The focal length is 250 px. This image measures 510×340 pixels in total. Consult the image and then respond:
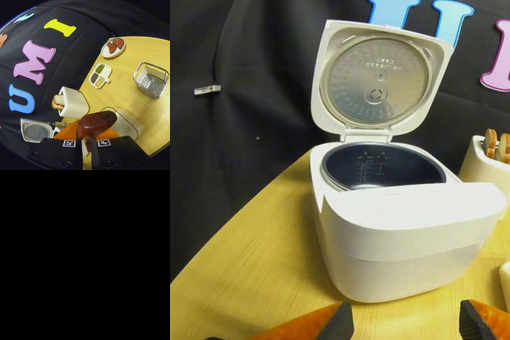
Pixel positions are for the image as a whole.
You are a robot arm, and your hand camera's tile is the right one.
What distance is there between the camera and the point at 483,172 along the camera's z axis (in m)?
0.452

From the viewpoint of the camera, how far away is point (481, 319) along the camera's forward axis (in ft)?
0.295

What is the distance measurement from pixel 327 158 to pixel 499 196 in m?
0.276

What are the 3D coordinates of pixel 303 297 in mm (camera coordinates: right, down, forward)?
(-65, 210, 319)

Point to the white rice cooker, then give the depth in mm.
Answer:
(402, 228), 217 mm

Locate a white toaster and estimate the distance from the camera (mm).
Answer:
(492,172), 437 mm

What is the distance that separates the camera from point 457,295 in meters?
0.309

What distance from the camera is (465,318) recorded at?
103 mm

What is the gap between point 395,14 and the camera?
62.3 cm

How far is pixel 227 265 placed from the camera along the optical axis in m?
0.367

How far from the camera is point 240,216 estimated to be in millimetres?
500

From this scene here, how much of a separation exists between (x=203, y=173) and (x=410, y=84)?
757 mm

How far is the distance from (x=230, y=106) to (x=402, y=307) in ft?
2.813

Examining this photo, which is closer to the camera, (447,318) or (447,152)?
(447,318)

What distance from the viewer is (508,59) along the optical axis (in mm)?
571

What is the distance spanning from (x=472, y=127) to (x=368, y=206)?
25.31 inches

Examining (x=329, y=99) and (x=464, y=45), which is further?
(x=464, y=45)

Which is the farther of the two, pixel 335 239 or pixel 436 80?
pixel 436 80

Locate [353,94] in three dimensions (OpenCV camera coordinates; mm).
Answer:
(20, -161, 445)
